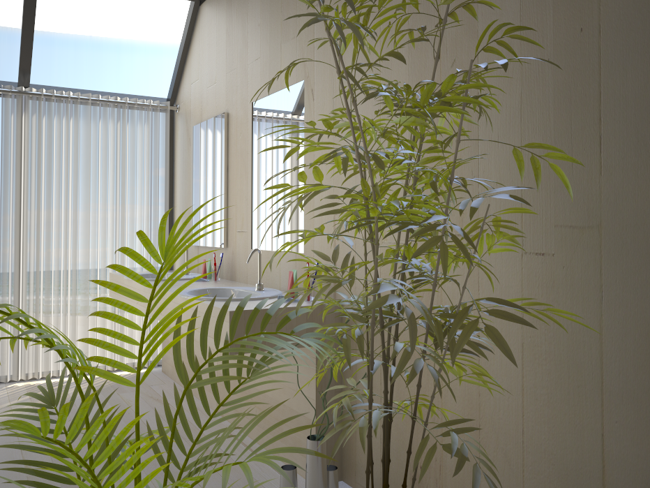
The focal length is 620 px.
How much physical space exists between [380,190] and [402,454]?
1.32 metres

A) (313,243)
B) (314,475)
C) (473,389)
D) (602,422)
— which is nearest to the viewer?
(602,422)

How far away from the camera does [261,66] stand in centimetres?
348

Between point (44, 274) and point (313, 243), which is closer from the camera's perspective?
point (313, 243)

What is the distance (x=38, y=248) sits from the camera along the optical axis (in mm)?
4394

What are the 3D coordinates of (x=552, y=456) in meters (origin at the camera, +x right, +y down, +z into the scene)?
(0.64, 0.60, 1.78)

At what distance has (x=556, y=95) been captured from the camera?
68.4 inches

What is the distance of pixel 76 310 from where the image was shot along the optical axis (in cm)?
450

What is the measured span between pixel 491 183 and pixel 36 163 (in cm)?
359

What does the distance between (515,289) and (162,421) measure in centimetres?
242

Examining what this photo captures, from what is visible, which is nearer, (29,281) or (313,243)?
(313,243)

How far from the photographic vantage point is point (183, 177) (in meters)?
4.75

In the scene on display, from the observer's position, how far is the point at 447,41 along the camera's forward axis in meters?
2.13

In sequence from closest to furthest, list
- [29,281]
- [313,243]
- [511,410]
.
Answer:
[511,410]
[313,243]
[29,281]

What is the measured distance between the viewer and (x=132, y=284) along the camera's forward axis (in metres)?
3.92

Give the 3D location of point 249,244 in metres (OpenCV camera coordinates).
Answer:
(-0.45, 0.00, 3.64)

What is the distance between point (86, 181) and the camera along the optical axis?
4.53 m

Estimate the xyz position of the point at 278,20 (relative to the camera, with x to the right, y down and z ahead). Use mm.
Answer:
(-251, -1206, 3276)

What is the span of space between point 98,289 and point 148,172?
0.96 metres

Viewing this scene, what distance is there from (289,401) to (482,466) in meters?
1.10

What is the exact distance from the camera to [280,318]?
2.59m

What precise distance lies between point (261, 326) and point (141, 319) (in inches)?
145
